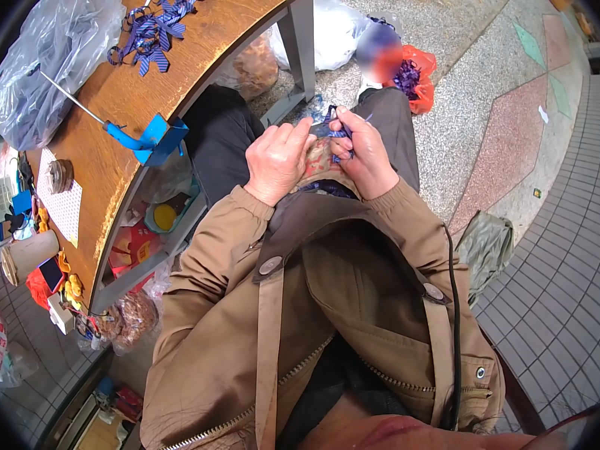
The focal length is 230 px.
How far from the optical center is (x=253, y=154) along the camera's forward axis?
29.5 centimetres

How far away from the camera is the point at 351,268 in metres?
0.215

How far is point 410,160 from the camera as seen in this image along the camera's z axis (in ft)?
1.410

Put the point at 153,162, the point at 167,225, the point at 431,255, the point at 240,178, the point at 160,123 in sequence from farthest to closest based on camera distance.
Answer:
1. the point at 167,225
2. the point at 240,178
3. the point at 431,255
4. the point at 153,162
5. the point at 160,123

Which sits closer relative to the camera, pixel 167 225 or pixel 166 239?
pixel 167 225

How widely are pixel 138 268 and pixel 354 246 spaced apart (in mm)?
906

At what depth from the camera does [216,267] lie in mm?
317

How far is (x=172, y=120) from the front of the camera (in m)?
0.242

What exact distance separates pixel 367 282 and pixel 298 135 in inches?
7.97

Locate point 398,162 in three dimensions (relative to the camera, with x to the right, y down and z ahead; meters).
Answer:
(0.194, -0.123, 0.414)

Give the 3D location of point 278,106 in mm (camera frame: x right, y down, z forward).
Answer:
(-74, -398, 700)

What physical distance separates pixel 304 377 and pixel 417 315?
115mm

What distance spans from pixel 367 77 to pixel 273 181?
0.678m

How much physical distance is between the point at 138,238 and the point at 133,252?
0.067 m

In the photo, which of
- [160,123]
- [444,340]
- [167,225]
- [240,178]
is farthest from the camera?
[167,225]

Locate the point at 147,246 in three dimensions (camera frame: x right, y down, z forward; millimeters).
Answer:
(-720, 102, 910)

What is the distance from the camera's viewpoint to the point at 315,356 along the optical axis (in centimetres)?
14.6

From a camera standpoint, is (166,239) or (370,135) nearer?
(370,135)

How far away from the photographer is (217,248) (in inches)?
12.29

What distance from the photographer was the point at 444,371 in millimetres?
122

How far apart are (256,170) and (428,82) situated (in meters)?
0.706

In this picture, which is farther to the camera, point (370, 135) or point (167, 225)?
point (167, 225)

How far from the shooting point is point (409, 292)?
0.682ft
